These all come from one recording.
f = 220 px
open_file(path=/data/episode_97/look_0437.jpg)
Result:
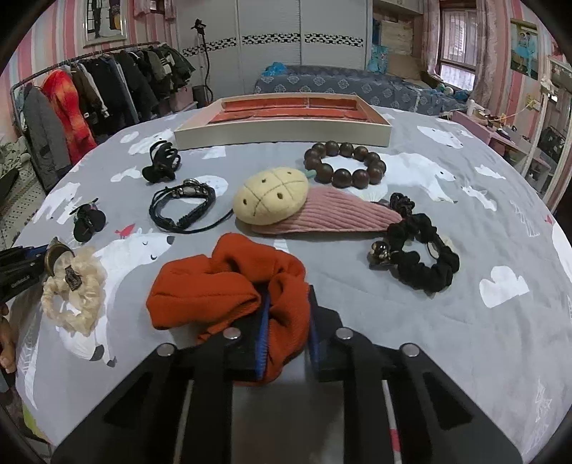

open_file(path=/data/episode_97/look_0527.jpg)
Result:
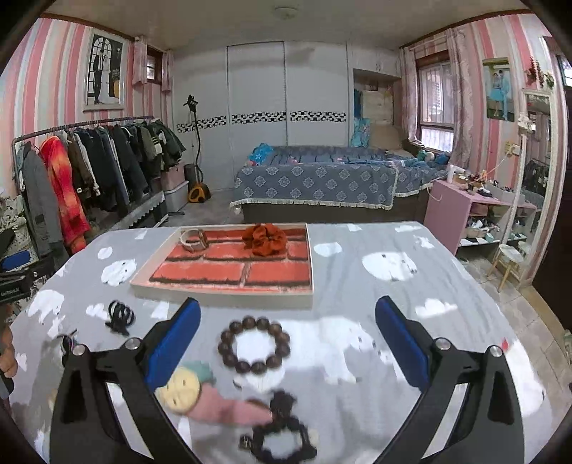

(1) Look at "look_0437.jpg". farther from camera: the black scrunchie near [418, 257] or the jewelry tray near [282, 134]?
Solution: jewelry tray
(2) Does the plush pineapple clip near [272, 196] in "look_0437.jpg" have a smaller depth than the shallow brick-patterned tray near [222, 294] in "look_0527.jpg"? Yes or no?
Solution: Yes.
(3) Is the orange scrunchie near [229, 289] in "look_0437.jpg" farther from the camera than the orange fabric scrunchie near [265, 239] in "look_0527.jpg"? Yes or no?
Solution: No.
